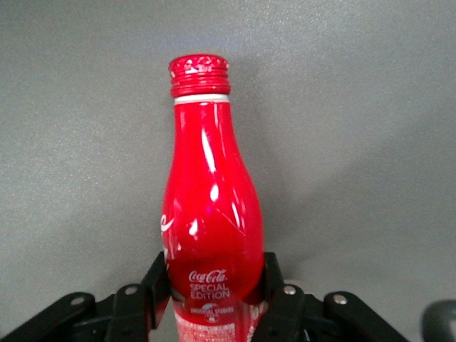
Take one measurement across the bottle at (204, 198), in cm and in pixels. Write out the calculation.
Physical size: about 4.3 cm
Opposite edges: (164, 200), (256, 196)
Size in the image = sqrt((256 - 164)^2 + (200 - 196)^2) = 92 px
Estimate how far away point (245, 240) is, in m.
0.122
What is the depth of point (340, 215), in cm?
16.8
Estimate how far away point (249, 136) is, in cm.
16.1
